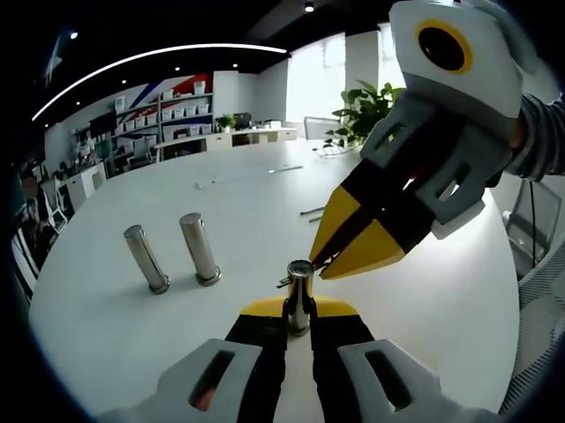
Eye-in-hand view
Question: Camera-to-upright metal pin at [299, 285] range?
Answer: 9.1 cm.

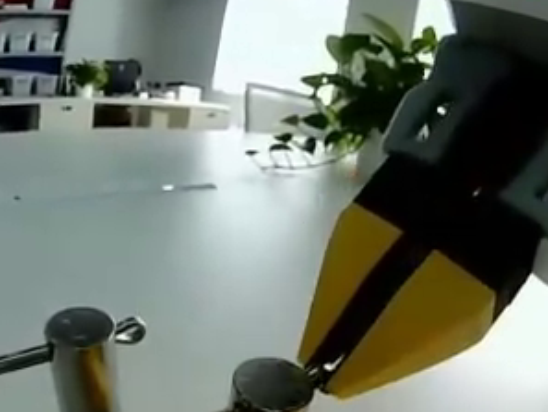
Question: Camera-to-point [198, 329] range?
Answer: 20.4 cm.

